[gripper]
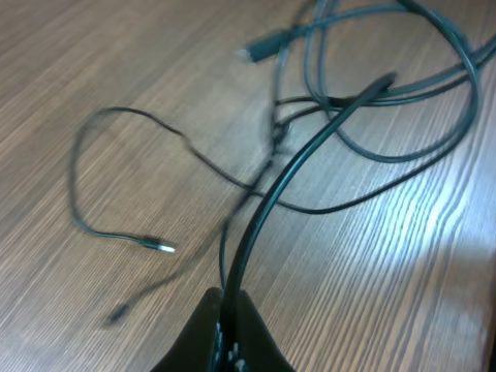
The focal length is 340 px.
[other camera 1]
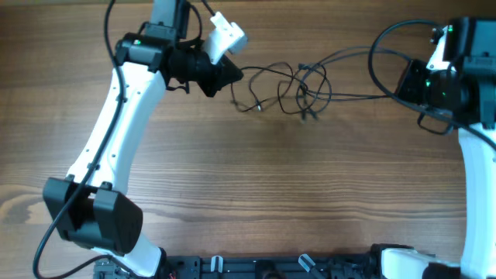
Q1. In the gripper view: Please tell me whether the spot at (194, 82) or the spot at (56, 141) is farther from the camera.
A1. spot at (194, 82)

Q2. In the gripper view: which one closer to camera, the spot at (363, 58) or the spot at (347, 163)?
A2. spot at (347, 163)

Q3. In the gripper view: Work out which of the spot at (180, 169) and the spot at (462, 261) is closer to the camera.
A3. spot at (180, 169)

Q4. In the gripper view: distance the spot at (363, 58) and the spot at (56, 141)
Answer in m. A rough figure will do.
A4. 0.43

